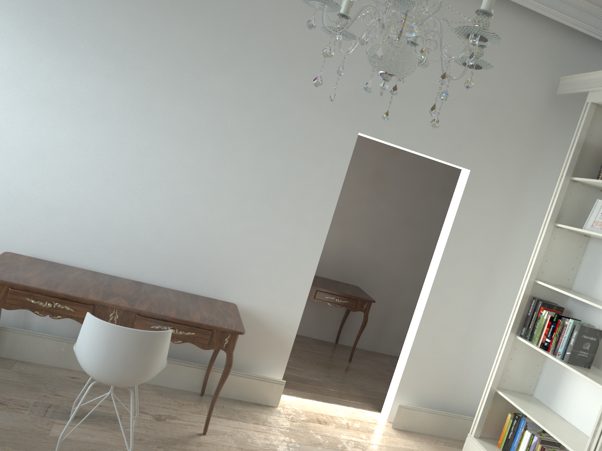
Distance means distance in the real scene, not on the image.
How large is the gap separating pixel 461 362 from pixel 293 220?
69.8 inches

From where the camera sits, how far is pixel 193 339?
2.91 m

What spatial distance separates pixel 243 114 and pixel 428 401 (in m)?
2.58

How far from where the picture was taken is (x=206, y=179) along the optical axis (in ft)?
11.2

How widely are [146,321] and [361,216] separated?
3023 mm

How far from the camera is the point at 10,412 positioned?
2700 millimetres

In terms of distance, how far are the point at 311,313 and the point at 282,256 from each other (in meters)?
2.01

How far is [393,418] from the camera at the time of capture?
13.1ft

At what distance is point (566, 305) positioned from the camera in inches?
145

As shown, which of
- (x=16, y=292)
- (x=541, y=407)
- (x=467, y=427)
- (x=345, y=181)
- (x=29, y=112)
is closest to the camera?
(x=16, y=292)

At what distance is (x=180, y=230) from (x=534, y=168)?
2637 millimetres

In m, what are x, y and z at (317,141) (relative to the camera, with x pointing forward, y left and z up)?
(3.53, -0.11, 0.57)

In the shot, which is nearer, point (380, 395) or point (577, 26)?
point (577, 26)

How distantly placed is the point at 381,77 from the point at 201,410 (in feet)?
8.31

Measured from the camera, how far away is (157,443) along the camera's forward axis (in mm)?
2820

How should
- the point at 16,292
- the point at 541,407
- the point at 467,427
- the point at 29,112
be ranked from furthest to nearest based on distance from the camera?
the point at 467,427
the point at 541,407
the point at 29,112
the point at 16,292

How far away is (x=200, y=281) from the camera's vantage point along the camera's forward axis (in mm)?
3507

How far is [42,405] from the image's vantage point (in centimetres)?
285

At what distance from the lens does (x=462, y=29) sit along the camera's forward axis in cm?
137

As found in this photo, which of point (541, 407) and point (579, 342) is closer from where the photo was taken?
point (579, 342)

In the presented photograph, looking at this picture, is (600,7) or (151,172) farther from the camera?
(600,7)

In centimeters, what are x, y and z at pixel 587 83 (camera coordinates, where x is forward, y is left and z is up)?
(349, -192, 95)

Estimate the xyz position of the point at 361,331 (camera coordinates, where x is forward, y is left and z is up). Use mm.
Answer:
(5035, -588, -1025)
